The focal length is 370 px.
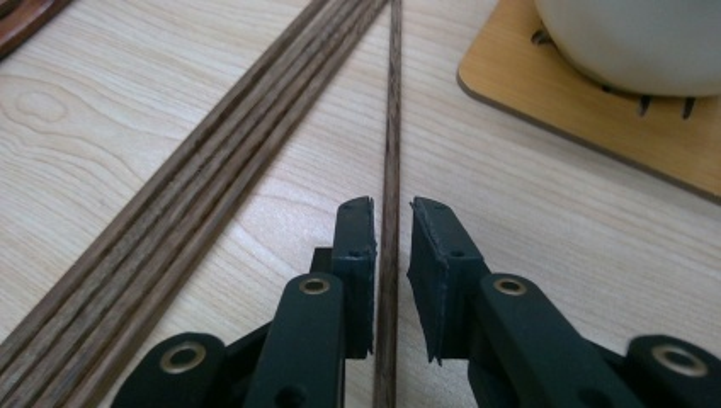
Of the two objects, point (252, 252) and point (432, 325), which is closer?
point (432, 325)

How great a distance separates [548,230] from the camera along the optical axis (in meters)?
0.13

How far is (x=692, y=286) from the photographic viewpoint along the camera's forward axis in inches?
4.76

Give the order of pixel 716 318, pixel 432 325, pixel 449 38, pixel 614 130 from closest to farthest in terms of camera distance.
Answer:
pixel 432 325 → pixel 716 318 → pixel 614 130 → pixel 449 38

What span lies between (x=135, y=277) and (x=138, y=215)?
2.3cm

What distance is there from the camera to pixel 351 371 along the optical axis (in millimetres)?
92

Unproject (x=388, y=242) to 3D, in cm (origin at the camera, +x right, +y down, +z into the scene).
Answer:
(0.9, 1.1, 10.9)

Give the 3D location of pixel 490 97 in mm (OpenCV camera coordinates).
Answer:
(53, -43, 150)

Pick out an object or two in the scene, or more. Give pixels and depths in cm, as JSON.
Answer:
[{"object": "single dark wooden chopstick", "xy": [390, 128], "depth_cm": 14.8}]

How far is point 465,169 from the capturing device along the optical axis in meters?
0.14

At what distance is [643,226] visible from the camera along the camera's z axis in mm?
129

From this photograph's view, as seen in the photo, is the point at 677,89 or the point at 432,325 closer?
the point at 432,325

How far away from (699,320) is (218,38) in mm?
214

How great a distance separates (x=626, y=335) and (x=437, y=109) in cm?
10.2

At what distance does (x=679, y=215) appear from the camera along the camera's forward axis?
131mm

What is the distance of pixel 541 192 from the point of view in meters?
0.14

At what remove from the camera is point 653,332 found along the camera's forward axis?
0.379 ft

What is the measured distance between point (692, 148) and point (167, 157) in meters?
0.20
